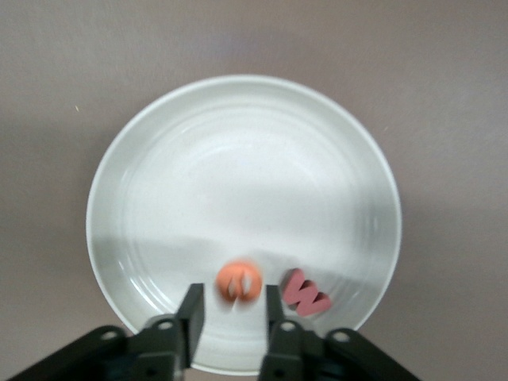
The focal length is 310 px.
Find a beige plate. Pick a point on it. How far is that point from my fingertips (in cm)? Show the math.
Where the fingertips would meet: at (235, 303), depth ≈ 16.4 cm
Beige plate: at (239, 159), depth ≈ 20.3 cm
Ahead = object depth − fingertip depth = 20.3 − 16.4 = 3.9 cm
Right of the fingertips ≈ 0.0 cm
Down from the fingertips ≈ -8.1 cm
Total distance = √(ahead² + right² + down²) = √(3.9² + 0.0² + (-8.1)²) = 9.0 cm
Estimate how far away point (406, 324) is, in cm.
24.0
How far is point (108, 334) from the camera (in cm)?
10.9
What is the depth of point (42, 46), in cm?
19.7
